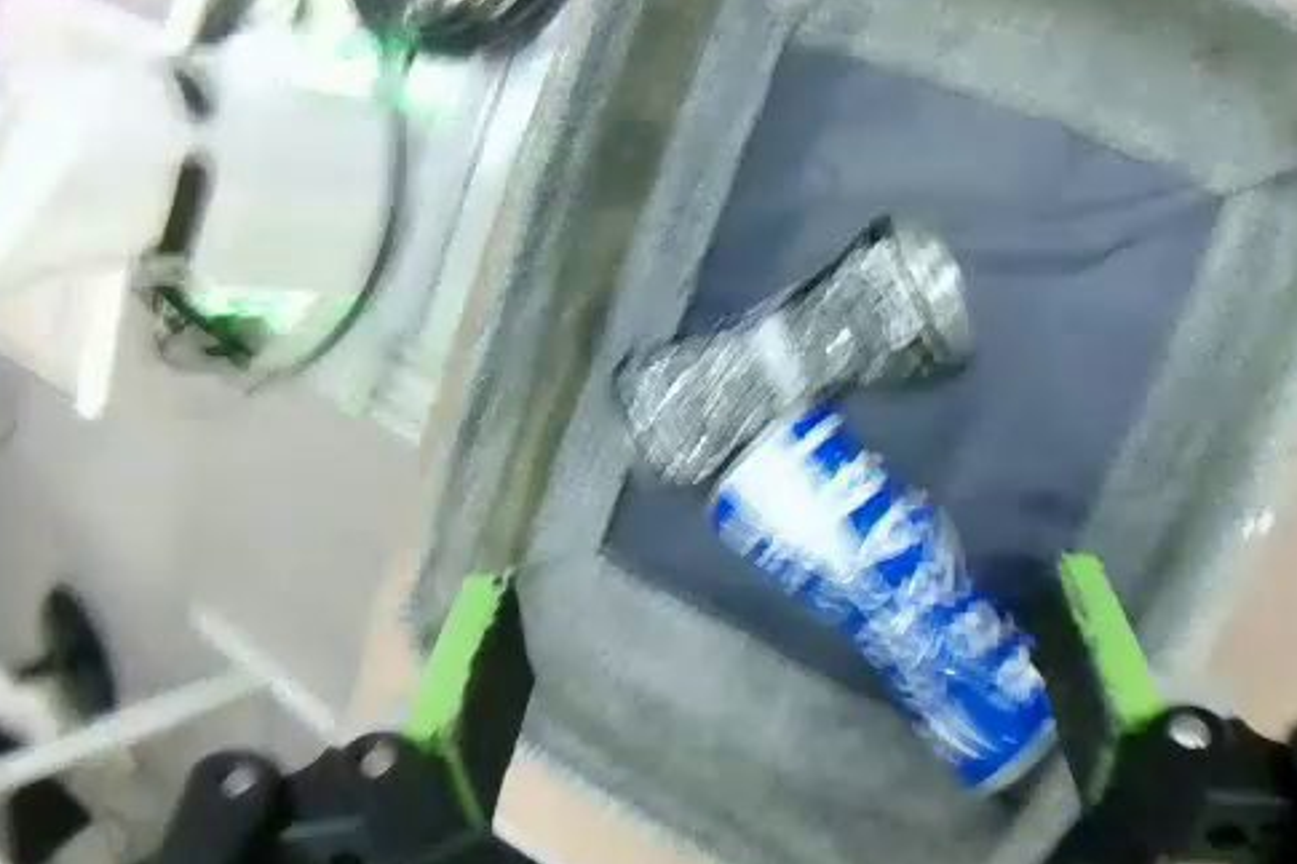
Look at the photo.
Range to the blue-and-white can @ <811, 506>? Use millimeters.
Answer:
312
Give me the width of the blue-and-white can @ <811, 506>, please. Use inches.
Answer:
2
